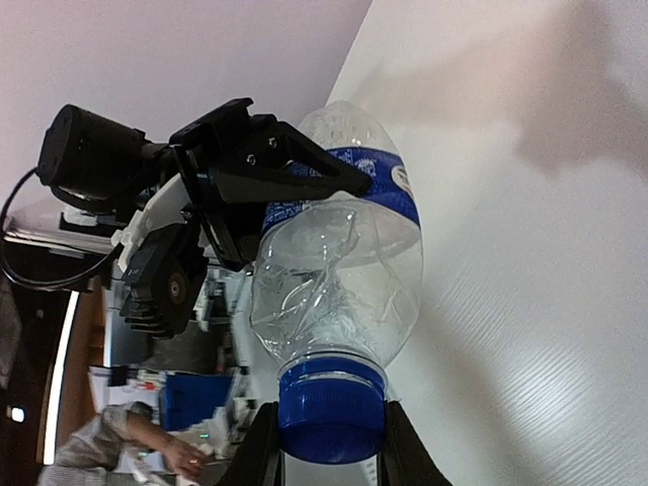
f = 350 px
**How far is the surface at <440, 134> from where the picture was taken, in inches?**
16.0

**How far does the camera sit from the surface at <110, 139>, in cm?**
18.4

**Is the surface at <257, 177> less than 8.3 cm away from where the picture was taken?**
No

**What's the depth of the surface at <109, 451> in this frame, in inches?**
26.9

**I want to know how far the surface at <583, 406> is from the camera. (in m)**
0.206

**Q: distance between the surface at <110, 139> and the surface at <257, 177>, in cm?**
10.8

